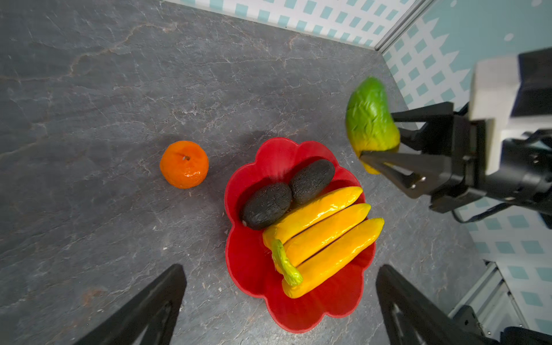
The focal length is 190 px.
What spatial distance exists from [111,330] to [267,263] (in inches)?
8.96

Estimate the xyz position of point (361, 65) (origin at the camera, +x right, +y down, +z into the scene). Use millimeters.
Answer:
(267, -305, 617)

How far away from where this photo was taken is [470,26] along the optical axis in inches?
21.14

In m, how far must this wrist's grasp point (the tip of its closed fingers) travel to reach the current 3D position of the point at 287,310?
0.187

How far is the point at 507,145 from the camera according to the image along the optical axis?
18.1 centimetres

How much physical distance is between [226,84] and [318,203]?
269 millimetres

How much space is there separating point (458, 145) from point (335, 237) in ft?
0.624

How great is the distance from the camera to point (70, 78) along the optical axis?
0.875 feet

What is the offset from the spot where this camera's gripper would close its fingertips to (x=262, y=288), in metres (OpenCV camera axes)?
(-0.019, 0.089, 0.145)

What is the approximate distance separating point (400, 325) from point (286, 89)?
0.423m

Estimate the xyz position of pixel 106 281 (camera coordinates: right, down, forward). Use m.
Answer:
(-0.192, 0.119, 0.215)

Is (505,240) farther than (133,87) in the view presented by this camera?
Yes

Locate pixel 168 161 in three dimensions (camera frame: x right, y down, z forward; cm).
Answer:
(-14.1, -0.7, 24.6)

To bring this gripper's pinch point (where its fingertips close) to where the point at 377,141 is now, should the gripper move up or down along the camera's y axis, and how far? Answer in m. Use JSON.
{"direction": "up", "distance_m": 0.078}

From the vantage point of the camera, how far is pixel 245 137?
35.2 centimetres

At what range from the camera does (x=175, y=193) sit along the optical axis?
0.274 metres

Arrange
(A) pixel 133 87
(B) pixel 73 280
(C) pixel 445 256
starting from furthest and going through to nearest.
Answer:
1. (C) pixel 445 256
2. (A) pixel 133 87
3. (B) pixel 73 280

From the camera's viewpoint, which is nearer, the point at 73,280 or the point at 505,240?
the point at 73,280

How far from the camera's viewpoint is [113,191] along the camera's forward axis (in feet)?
0.805

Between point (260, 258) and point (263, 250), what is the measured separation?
1.1 cm

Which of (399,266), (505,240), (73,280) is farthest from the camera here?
(505,240)

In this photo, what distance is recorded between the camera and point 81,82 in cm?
27.1

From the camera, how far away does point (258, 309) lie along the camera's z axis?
0.268 m

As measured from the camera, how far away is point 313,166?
33.0cm

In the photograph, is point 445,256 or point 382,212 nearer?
point 382,212

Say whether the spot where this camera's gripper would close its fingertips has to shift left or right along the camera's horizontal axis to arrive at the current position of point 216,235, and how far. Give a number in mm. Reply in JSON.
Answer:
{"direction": "left", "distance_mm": 88}

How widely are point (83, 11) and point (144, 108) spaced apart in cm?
18.1
